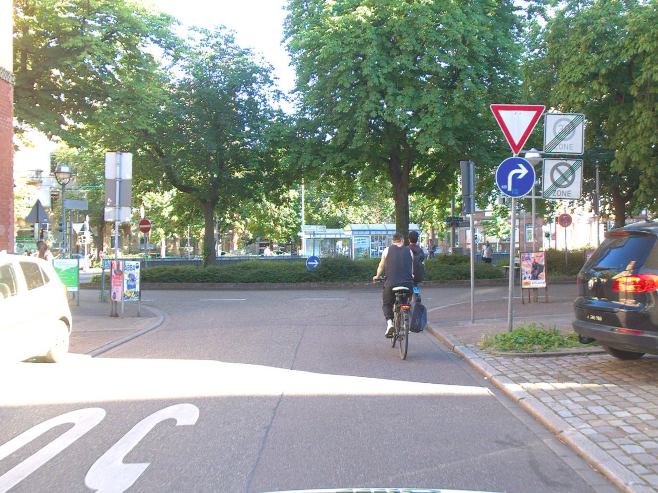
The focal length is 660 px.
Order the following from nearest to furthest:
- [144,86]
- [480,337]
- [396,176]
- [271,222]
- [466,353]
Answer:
[466,353] → [480,337] → [144,86] → [396,176] → [271,222]

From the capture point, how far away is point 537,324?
1200 centimetres

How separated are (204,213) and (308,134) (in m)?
10.4

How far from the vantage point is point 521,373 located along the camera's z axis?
25.3 ft

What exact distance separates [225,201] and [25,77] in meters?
12.6

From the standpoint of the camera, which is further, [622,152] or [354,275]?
[354,275]

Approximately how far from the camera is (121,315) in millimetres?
15713

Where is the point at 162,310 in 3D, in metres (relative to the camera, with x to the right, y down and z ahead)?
(-4.36, 1.60, 17.57)

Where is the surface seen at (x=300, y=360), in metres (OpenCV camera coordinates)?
(-0.39, 1.47, 9.08)

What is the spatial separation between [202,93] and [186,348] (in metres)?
17.6

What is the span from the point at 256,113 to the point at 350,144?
423 cm

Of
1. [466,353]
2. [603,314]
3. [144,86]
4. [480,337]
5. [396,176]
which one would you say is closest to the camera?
[603,314]

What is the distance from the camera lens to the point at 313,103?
997 inches

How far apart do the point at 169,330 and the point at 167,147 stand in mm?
16093

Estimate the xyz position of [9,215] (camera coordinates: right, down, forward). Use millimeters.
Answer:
(-7327, -680, 15530)

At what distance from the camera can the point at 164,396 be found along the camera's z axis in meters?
7.11

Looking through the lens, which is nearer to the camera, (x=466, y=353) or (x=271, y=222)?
(x=466, y=353)

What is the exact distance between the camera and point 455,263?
30.2 metres

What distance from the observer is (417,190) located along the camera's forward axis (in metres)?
29.2

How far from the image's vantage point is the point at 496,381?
24.8 feet

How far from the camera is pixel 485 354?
936 cm

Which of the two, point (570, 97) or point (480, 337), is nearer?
point (480, 337)

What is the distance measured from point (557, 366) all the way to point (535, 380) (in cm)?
88
